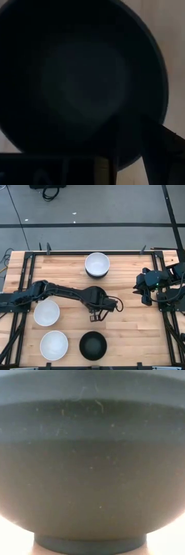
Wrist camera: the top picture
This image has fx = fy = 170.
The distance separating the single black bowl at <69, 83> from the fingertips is 105 mm.
